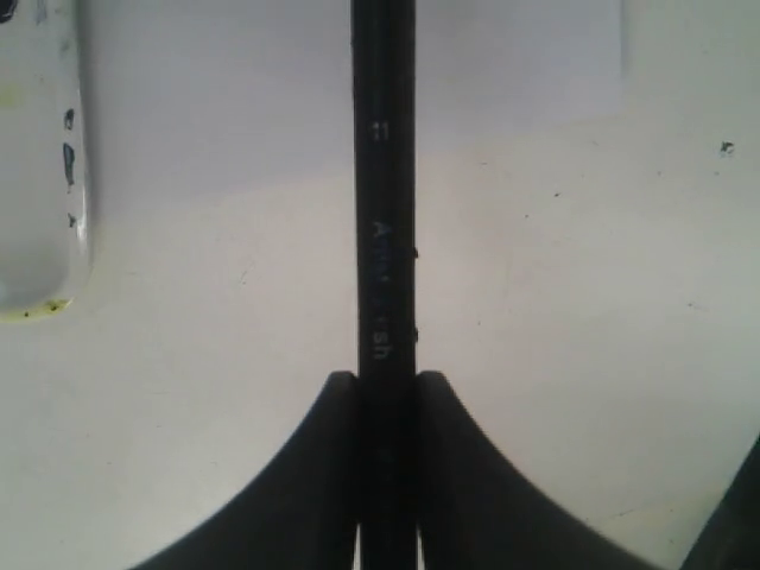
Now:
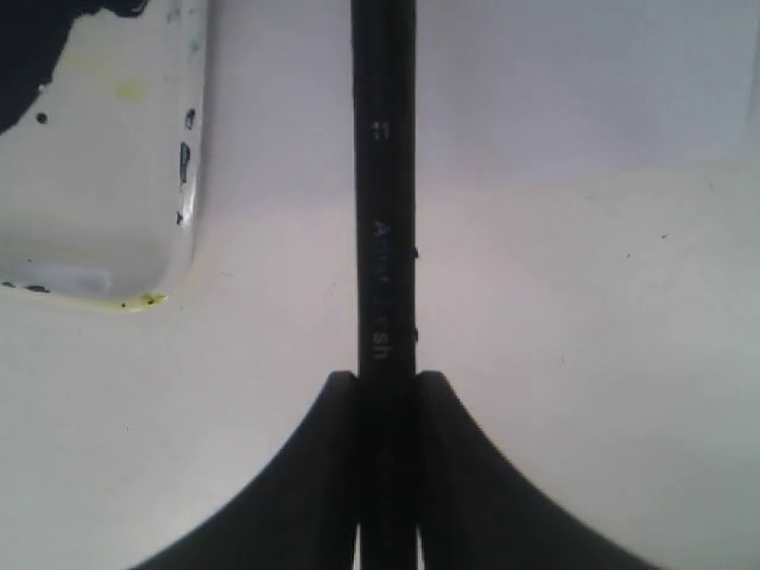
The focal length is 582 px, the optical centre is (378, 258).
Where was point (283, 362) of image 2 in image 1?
[201, 356]
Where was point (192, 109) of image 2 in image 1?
[71, 109]
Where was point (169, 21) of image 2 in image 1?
[37, 23]
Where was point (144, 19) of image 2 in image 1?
[12, 23]
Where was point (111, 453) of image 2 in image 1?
[37, 466]
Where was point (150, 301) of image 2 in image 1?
[53, 307]
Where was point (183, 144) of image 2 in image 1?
[65, 145]
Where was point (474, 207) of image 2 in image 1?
hidden
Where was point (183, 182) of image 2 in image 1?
[71, 183]
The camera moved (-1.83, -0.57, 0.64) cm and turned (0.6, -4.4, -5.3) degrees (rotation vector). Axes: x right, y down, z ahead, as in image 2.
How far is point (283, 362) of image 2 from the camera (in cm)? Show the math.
Same point in image 1: (201, 356)
Lens distortion: small
Corrected for the turn = (201, 356) rotated by (-0.6, 4.4, 5.3) degrees = (240, 346)
Shift in x = 240 − 283 = -43 px
Pixels from centre = 240 − 378 = -138 px
Depth = (focal length × move right − pixels from centre × move ahead) / shift = (582 × (-1.83) − (-138) × 0.64) / (-43) = (-1065.06 − (-88.32)) / (-43) = -976.74 / (-43) = 22.7 cm
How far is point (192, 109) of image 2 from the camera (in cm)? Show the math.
Same point in image 1: (71, 109)
Lens distortion: small
Corrected for the turn = (71, 109) rotated by (-0.6, 4.4, 5.3) degrees = (141, 96)
Shift in x = 141 − 192 = -51 px
Pixels from centre = 141 − 378 = -237 px
Depth = (focal length × move right − pixels from centre × move ahead) / shift = (582 × (-1.83) − (-237) × 0.64) / (-51) = (-1065.06 − (-151.68)) / (-51) = -913.38 / (-51) = 17.9 cm
